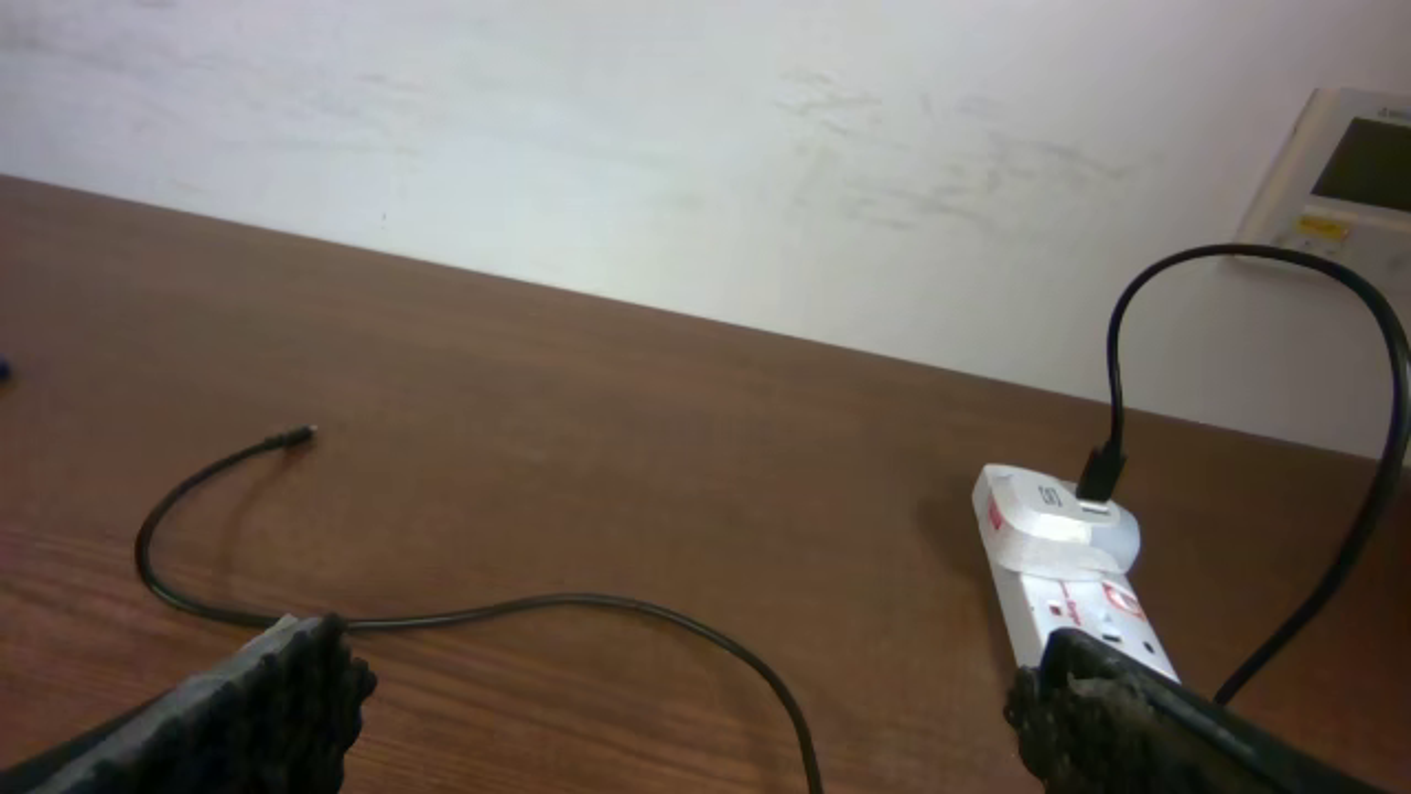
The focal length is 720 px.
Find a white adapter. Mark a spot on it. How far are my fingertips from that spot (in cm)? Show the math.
Where the fingertips would meet: pixel (697, 657), depth ≈ 9.5 cm
White adapter: pixel (1061, 539), depth ≈ 34.2 cm
Ahead = object depth - fingertip depth = 34.2 - 9.5 = 24.7 cm
Right of the fingertips ≈ 17.4 cm
Down from the fingertips ≈ 3.5 cm
Total distance = √(ahead² + right² + down²) = √(24.7² + 17.4² + 3.5²) = 30.4 cm
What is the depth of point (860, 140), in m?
0.550
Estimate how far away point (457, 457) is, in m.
0.405
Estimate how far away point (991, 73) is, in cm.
51.6
